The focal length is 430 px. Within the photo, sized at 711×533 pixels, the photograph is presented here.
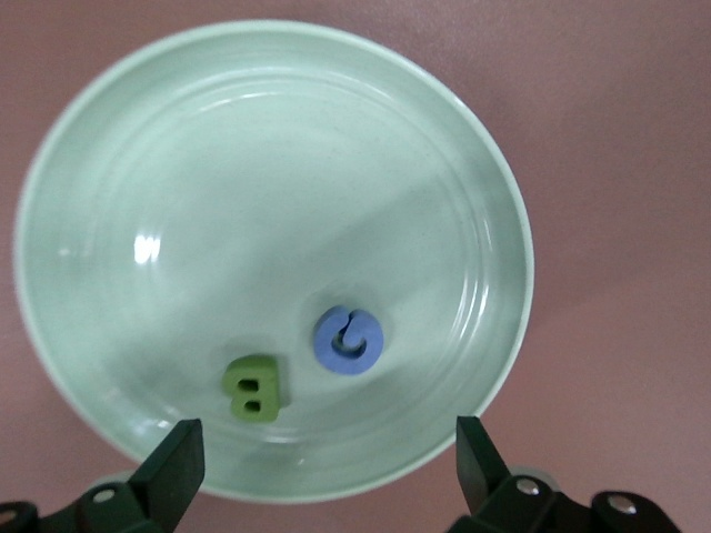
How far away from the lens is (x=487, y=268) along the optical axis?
0.592 ft

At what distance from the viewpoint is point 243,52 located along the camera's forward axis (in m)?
0.146

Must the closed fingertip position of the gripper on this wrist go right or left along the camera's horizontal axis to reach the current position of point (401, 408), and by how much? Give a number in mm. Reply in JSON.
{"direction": "right", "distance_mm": 32}

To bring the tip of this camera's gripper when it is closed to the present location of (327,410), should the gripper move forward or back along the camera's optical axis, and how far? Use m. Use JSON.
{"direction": "forward", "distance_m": 0.046}

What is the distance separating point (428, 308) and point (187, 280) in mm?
107

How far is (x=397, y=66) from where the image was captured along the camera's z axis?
0.470 ft

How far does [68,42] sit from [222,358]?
0.140 meters

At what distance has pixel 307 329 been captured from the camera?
0.645ft

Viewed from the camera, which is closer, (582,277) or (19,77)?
(19,77)

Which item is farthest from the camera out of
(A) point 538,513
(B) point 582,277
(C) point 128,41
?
(B) point 582,277

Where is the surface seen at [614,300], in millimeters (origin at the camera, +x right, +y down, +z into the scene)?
(122, 15, 203)

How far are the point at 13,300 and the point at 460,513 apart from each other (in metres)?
0.252

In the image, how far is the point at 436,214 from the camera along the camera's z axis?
180mm

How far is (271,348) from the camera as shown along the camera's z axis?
198 mm

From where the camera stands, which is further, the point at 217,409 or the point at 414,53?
the point at 217,409

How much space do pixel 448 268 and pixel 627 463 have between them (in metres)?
0.160

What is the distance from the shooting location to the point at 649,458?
234 mm

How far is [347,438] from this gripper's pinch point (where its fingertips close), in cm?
5.2

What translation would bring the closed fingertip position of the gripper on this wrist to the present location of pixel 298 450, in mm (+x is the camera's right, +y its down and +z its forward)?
(-18, 30, 46)

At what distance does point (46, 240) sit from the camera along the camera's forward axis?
0.160m

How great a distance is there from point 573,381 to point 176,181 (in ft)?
0.686

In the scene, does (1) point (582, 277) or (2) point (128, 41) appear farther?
(1) point (582, 277)

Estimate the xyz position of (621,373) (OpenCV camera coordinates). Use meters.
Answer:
(0.133, 0.053, 0.216)

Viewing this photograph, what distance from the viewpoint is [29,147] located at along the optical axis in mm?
172

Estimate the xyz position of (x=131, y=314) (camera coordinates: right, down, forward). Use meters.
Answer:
(-0.099, 0.020, 0.187)

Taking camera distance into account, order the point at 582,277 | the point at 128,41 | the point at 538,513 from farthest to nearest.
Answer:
the point at 582,277
the point at 128,41
the point at 538,513

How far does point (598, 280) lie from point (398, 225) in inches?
3.91
